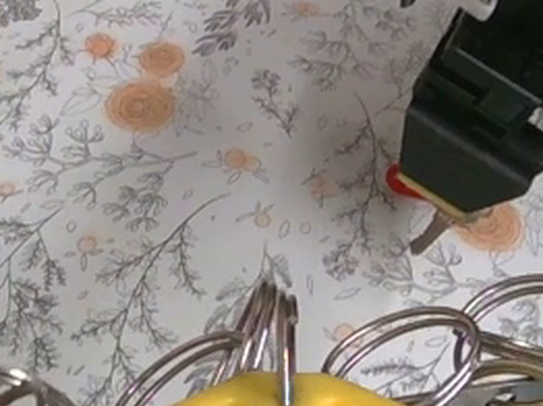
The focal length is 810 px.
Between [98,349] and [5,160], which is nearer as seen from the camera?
[98,349]

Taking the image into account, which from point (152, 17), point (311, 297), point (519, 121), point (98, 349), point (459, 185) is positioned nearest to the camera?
point (519, 121)

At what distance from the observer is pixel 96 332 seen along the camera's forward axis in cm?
37.7

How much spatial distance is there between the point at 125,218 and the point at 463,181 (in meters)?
0.173

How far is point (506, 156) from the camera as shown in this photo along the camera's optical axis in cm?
32.9

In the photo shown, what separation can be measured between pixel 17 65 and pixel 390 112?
0.223 metres

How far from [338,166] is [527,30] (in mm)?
163

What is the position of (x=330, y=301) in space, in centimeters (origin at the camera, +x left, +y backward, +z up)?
(-2.9, -40.0, -4.7)

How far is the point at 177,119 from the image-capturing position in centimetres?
46.0

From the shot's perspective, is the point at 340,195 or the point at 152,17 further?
the point at 152,17

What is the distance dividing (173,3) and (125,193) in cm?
15.8

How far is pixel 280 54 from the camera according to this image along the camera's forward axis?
19.66 inches

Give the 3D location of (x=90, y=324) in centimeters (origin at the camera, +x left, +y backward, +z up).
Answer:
(8.4, -38.0, -5.5)

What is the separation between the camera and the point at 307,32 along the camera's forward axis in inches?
20.30

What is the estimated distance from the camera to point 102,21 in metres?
0.501

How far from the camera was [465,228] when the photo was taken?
43.4 centimetres

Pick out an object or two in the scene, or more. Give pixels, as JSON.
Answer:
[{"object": "keyring", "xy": [282, 349]}, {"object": "red tag", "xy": [405, 181]}]

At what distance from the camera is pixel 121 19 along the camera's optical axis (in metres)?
0.505
